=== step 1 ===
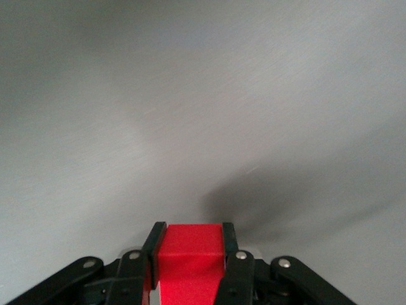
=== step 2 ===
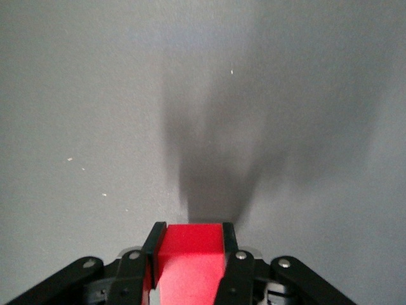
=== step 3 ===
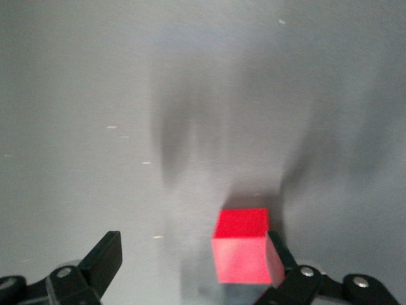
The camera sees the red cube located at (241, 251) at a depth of 15.3 cm.
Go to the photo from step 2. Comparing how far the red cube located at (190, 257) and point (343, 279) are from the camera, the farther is point (343, 279).
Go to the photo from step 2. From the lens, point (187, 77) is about 15.8 cm away.
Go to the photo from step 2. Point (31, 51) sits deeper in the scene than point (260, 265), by 4.7 cm.
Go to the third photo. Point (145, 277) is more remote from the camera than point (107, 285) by 9.0 cm.
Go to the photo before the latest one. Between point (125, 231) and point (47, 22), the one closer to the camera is point (47, 22).
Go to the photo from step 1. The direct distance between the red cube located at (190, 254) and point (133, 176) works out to 9.0 cm.
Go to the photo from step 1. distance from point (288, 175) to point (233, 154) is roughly 4.1 cm
